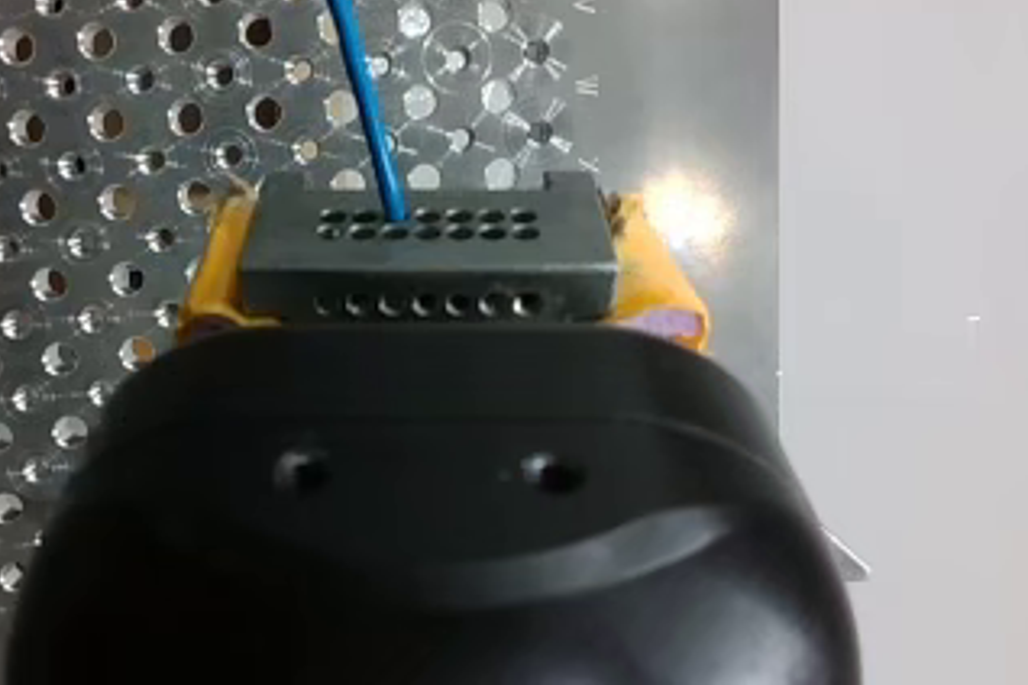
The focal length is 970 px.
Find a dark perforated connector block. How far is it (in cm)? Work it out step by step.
Pixel: (496, 256)
Edge pixels: (247, 249), (609, 245)
Size in the image = sqrt((609 - 247)**2 + (249 - 245)**2) = 362 px
Actual size ~ 4.6 cm
Depth = focal length * actual size / size in the image = 970 * 4.6 / 362 = 12.3 cm
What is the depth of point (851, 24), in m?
0.255
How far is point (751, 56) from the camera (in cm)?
24.8
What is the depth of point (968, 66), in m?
0.258
